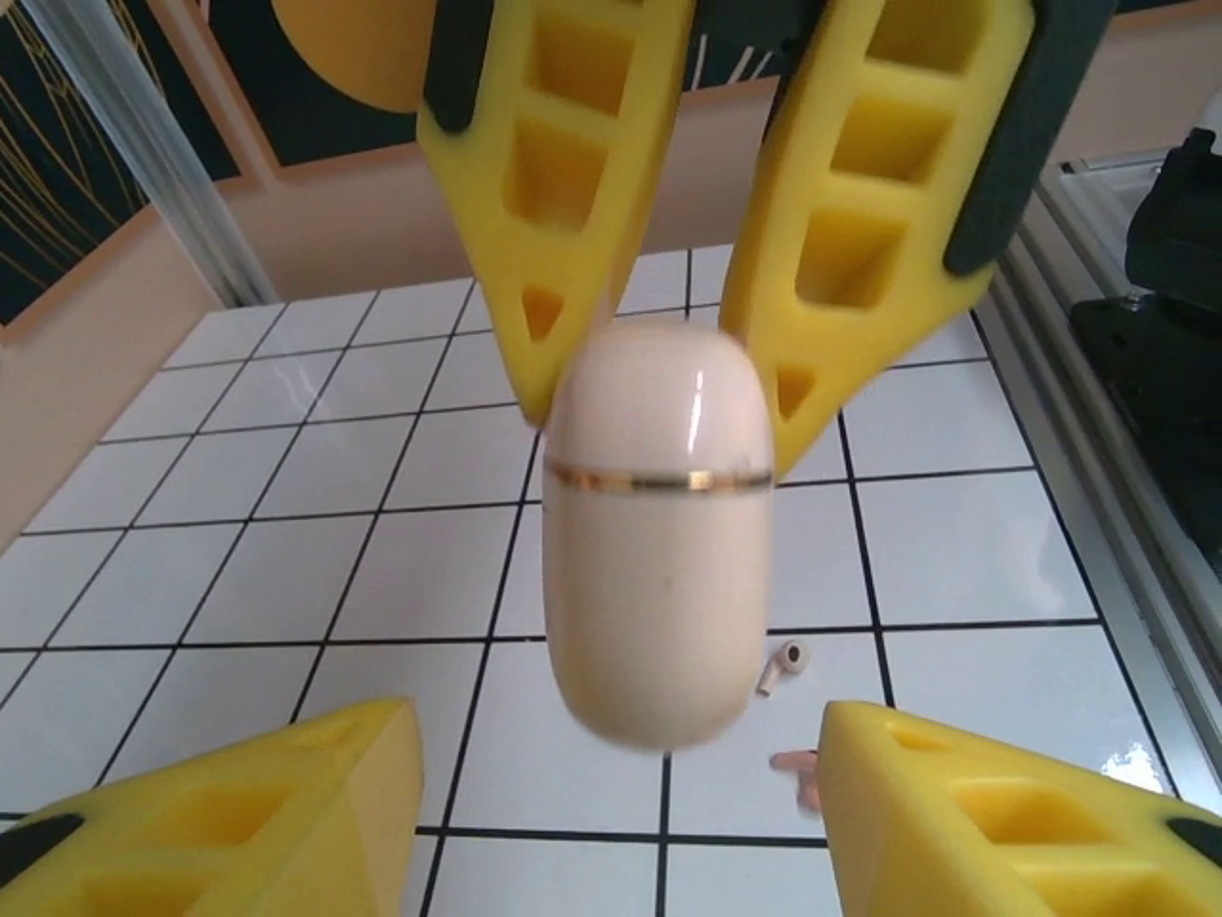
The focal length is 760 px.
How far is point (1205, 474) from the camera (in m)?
0.38
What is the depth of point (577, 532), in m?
0.08
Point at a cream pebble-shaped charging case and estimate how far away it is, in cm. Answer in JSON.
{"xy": [659, 434], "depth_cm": 7.3}
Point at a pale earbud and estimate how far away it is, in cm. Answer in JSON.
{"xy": [791, 660], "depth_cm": 36.2}
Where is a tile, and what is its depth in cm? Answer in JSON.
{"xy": [426, 581], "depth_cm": 44.8}
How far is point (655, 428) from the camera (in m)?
0.07
